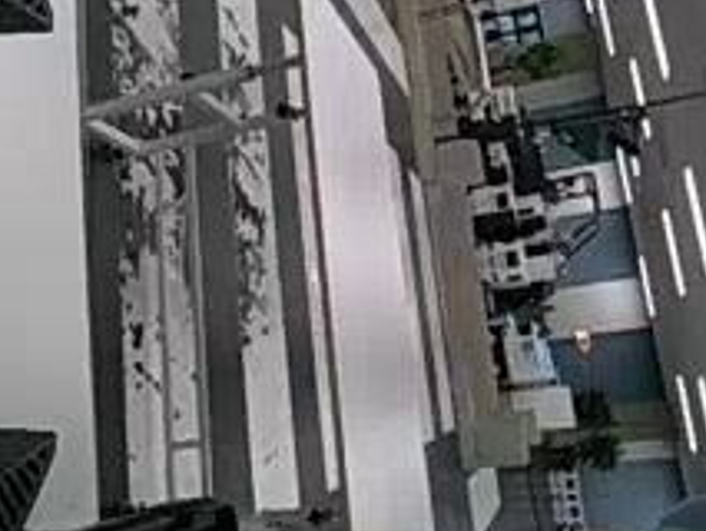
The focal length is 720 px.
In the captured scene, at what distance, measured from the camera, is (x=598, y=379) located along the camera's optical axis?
9634 millimetres

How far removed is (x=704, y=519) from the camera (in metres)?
1.126

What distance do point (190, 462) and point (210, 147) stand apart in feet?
3.581

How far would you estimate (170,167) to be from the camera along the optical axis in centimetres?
222.4

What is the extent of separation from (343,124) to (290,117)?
1.220ft

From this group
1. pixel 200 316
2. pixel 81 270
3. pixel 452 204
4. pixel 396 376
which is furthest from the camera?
pixel 452 204

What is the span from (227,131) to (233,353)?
89.2cm

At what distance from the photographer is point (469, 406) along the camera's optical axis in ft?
22.072

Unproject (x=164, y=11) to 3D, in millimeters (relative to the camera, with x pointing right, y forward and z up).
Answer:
(-631, 2324, 846)

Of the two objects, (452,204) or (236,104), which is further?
(452,204)

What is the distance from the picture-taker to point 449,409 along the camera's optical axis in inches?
242.07

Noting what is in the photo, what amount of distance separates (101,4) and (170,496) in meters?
1.346

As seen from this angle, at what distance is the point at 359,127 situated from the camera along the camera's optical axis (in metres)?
1.588

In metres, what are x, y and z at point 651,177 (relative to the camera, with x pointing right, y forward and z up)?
(3.652, 8.979, 1.092)

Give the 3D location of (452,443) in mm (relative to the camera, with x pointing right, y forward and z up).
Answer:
(816, 6130, -1469)

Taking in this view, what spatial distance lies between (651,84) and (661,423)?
427.1 centimetres

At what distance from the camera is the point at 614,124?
6592mm

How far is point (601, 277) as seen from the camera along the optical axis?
9420mm

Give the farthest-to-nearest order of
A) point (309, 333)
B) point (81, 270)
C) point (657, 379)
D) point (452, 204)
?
1. point (657, 379)
2. point (452, 204)
3. point (309, 333)
4. point (81, 270)

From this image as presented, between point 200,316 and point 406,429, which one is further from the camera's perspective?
point 200,316

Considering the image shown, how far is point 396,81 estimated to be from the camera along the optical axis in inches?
242.66

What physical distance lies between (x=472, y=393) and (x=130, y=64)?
5.384 metres

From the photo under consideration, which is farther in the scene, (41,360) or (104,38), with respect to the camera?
(104,38)
